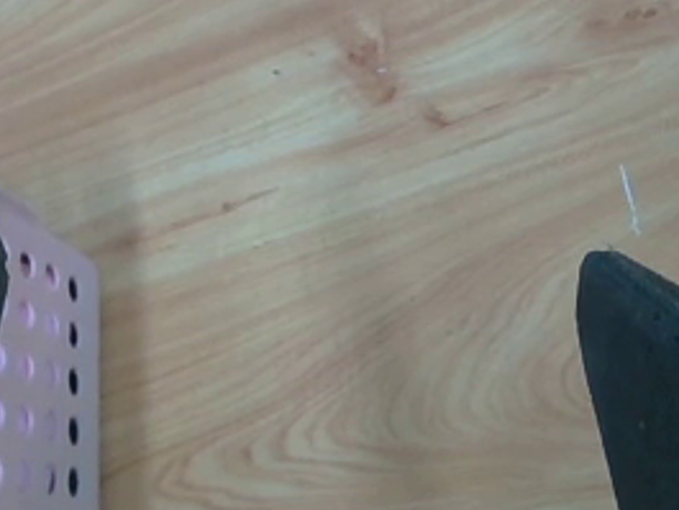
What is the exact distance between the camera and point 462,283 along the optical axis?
12.38 inches

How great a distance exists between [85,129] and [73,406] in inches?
4.23

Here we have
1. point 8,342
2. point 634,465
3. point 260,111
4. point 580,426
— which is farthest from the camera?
point 260,111

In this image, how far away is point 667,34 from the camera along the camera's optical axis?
0.317 meters

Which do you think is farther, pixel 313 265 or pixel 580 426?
pixel 313 265

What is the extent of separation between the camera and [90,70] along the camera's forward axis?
37.1 cm

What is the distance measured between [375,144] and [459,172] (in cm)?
3.0

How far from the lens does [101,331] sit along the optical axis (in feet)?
1.122

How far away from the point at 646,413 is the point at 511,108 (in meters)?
0.212

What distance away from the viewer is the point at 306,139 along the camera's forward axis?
0.341 m

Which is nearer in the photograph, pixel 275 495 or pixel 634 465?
pixel 634 465

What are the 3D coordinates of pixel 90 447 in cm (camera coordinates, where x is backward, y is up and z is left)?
(-31.9, -6.0, 7.8)

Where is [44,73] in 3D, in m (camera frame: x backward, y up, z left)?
(-0.376, 0.070, 0.114)

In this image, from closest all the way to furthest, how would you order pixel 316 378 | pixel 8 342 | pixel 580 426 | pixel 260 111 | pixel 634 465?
pixel 634 465 → pixel 8 342 → pixel 580 426 → pixel 316 378 → pixel 260 111

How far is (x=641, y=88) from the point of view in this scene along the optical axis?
0.315 meters

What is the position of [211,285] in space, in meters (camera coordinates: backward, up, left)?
(-0.336, -0.010, 0.043)

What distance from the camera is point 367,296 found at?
322 mm

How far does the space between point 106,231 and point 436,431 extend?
13.4 centimetres

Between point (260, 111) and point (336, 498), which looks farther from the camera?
point (260, 111)

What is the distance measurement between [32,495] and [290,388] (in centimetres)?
8.4

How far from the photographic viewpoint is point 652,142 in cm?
31.0

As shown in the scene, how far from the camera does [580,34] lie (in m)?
0.324

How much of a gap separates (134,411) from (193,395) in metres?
0.021
